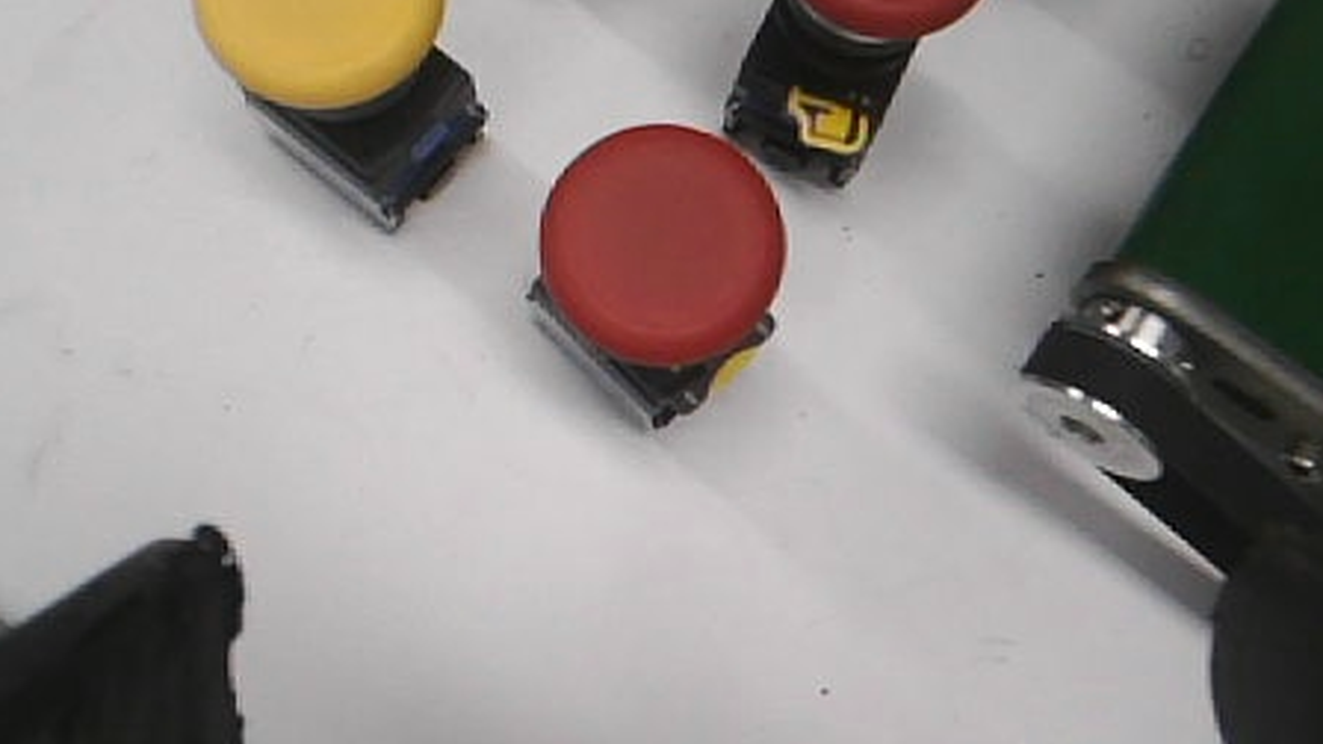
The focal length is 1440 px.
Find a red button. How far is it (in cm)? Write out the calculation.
Pixel: (660, 234)
Edge pixels: (541, 245), (784, 245)
Size in pixels = 784 - 541 = 243 px
Physical size ≈ 3.7 cm
Distance from the camera = focal length × physical size / size in pixels = 1440 × 3.7 / 243 = 21.9 cm
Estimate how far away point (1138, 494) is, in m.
0.26
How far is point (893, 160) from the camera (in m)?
0.31
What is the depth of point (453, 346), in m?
0.29
